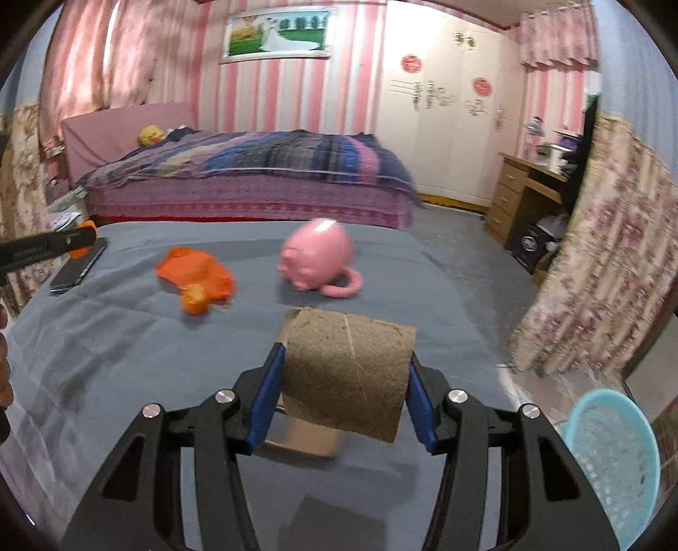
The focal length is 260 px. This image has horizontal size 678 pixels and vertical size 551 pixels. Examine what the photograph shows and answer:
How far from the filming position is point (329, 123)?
8.642 ft

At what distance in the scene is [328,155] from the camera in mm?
1116

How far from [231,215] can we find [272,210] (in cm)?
21.9

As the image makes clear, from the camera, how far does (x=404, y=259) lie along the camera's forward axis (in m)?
0.398

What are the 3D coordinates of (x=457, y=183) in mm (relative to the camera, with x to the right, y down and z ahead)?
(1221, -978, 2391)

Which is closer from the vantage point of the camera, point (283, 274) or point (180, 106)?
point (283, 274)

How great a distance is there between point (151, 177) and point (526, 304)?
2.178 metres

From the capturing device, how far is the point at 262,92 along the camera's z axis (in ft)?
7.824

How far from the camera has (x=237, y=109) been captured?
248.7 cm

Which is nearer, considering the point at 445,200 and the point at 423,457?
the point at 423,457

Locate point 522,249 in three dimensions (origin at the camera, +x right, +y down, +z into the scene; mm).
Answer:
(1371, -215, 1601)

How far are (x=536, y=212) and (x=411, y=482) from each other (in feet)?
7.059

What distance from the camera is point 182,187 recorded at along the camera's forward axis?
1.094 meters

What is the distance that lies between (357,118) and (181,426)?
3165 mm

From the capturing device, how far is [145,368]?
0.192 meters

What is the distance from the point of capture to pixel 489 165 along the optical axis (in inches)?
88.06

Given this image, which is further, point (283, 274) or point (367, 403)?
point (283, 274)
